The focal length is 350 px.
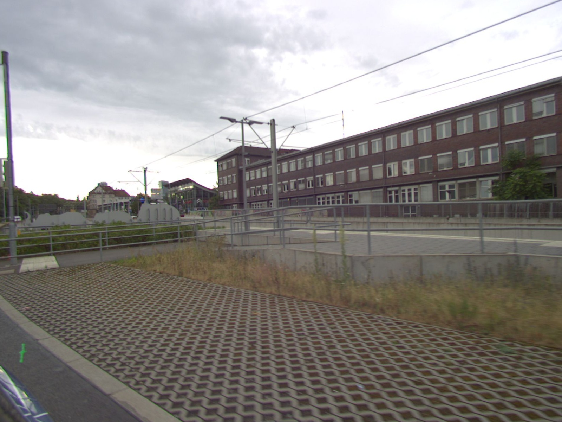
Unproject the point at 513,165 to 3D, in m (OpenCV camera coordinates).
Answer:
(24.61, -4.67, 36.30)

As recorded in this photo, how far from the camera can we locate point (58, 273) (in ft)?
30.3

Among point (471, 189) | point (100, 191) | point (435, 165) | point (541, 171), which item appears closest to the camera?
point (541, 171)

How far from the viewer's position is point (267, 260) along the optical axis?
26.7ft

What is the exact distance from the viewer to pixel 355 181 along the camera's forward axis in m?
55.6

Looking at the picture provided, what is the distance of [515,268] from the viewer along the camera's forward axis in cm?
573

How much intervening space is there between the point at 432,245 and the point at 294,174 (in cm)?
6140

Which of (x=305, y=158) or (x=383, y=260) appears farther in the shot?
(x=305, y=158)

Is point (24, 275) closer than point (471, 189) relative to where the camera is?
Yes

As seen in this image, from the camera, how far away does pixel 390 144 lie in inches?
2347

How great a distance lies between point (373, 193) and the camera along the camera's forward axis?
173 ft

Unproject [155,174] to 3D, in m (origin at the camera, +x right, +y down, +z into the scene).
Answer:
(-16.67, -4.72, 47.26)

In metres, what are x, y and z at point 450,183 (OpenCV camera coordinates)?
(20.96, -3.26, 42.56)

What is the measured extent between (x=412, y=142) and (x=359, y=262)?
1943 inches

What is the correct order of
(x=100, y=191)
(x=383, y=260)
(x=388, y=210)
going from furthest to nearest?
(x=100, y=191)
(x=388, y=210)
(x=383, y=260)

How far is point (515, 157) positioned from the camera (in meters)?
35.0

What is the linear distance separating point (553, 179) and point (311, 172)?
37.1m

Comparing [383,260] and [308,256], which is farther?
[308,256]

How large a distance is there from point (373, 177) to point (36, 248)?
46.2m

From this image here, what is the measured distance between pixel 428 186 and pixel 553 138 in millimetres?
13868

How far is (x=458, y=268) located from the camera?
588cm

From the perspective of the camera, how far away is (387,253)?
20.7 ft

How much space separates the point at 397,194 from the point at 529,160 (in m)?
23.5
